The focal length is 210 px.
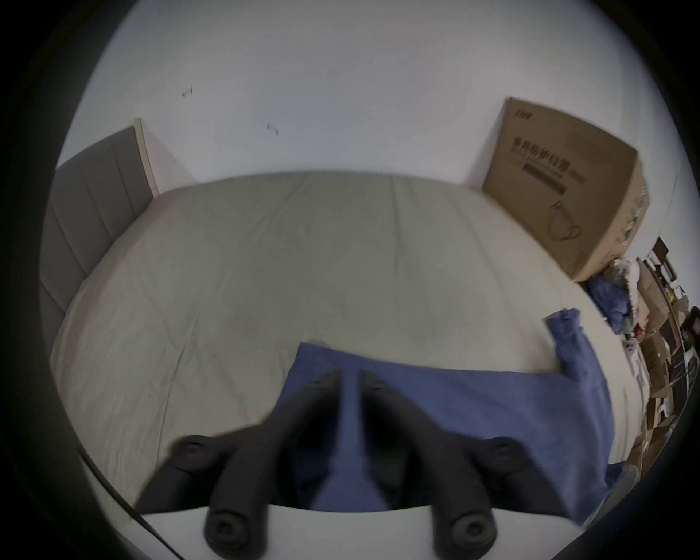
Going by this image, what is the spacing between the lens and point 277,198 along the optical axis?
0.478 meters

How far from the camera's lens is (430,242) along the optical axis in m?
0.393

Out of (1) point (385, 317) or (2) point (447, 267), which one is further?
(2) point (447, 267)

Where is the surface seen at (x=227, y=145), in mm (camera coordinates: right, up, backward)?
(-451, 498, -565)

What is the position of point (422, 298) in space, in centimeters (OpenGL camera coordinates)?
(10.6, -2.7, -29.3)

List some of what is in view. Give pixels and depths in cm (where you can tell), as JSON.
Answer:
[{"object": "grey headboard", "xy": [87, 212]}, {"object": "shirt", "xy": [474, 408], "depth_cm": 18.0}]

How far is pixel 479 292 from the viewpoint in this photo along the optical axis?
0.312 m

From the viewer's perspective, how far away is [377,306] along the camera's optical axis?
0.278 m

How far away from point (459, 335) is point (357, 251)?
0.697ft

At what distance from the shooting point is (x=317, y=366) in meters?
0.211

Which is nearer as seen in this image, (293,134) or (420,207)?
(420,207)

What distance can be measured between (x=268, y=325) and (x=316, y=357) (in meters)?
0.075

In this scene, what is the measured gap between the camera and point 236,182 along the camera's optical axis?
56.8 centimetres

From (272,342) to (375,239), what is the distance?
0.256 m

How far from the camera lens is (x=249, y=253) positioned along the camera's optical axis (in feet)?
1.084

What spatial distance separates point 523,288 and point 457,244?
0.175 metres

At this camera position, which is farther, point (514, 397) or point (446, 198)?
point (446, 198)

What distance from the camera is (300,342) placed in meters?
0.232
